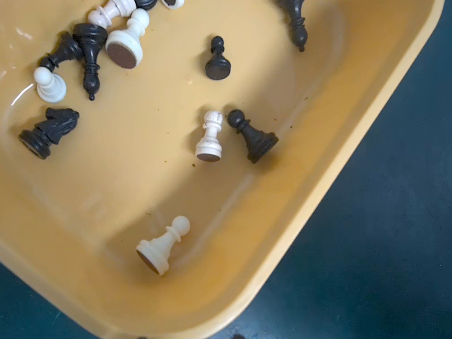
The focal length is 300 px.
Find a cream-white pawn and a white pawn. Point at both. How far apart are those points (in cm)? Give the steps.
Cream-white pawn: at (50, 82), depth: about 16.0 cm
White pawn: at (155, 249), depth: about 16.3 cm
Gap across the image: about 10.0 cm
Depth gap = 16.3 - 16.0 = 0.3 cm
Distance = sqrt(gap across the image^2 + depth gap^2) = sqrt(10.0^2 + 0.3^2) = 10.0 cm
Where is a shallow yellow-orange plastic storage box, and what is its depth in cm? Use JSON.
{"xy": [62, 213], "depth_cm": 16.9}
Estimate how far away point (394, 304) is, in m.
0.201
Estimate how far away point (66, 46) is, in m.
0.169
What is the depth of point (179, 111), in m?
0.186
